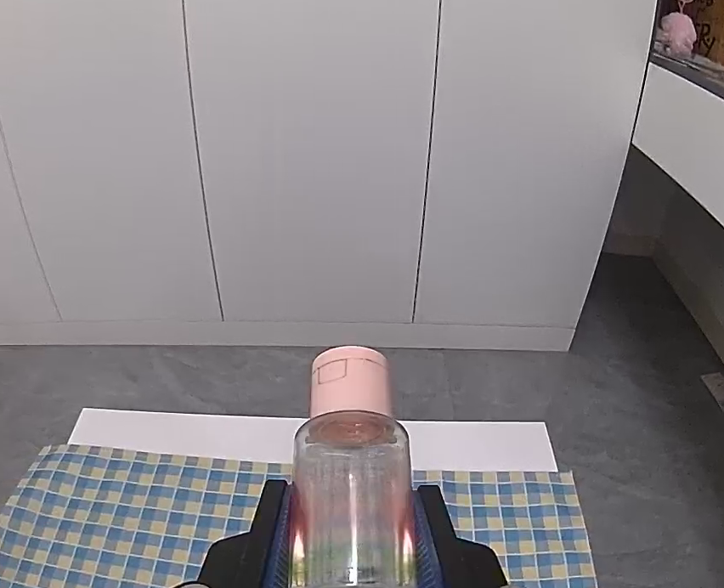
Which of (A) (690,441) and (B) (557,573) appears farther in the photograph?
(A) (690,441)

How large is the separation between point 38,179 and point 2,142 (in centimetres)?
13.5

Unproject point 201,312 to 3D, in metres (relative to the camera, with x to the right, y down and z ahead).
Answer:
(-0.399, 0.040, 1.269)

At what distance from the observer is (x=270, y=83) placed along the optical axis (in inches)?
37.26

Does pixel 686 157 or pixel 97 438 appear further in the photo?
pixel 686 157

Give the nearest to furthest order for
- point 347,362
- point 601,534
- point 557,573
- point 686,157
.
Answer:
point 347,362
point 557,573
point 686,157
point 601,534

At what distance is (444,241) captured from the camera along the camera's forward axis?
3.808ft

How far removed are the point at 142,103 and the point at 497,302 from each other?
3.042 ft

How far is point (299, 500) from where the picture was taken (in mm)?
108

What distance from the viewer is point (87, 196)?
106.3cm

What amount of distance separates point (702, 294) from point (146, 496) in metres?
1.721

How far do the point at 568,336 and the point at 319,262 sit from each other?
687mm

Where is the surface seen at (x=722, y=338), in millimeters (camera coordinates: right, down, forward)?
(1135, 99, 1363)

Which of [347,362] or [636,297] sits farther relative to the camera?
[636,297]

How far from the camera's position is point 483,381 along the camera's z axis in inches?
49.52

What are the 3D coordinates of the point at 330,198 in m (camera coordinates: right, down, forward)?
(-0.066, -0.203, 1.097)

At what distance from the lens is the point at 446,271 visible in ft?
3.962

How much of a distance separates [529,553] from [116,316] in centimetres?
117.7

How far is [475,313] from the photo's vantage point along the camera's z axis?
4.217ft

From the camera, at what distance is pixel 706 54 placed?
1138 millimetres

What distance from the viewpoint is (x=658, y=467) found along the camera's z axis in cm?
103.8

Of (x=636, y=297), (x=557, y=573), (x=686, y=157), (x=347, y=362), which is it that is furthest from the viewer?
(x=636, y=297)

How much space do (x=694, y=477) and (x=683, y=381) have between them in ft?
1.144
